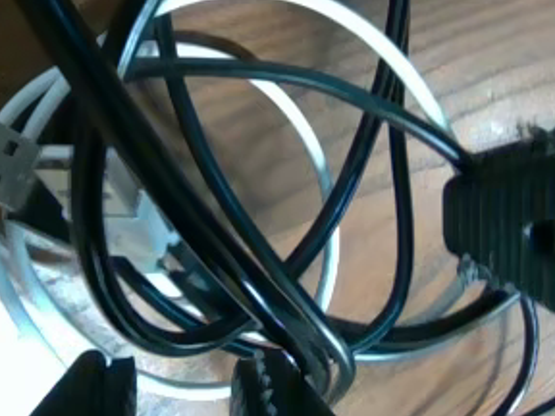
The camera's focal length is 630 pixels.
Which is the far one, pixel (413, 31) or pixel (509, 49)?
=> pixel (509, 49)
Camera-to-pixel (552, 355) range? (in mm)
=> 281mm
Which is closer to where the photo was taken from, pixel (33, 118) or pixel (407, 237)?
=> pixel (33, 118)
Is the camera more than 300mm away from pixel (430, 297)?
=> no
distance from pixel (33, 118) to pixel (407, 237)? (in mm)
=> 107mm
